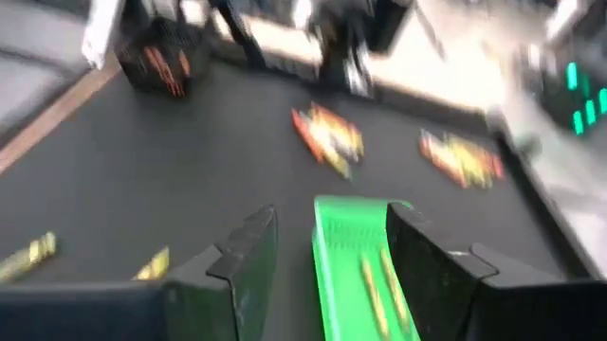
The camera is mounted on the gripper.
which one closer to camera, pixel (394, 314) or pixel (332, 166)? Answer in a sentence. Pixel (394, 314) is nearer.
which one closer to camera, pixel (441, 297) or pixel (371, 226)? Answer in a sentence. Pixel (441, 297) is nearer.
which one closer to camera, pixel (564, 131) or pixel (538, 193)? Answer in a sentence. Pixel (538, 193) is nearer.
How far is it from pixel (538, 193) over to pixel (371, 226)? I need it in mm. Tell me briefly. Somewhere around 358 millimeters.
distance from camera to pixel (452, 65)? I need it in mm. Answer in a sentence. That's 2987 millimeters.
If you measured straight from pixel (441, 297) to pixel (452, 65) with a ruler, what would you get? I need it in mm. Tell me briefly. Approximately 3407 millimeters.
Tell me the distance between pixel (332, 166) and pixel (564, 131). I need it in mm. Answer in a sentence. I'd say 3262 millimeters.
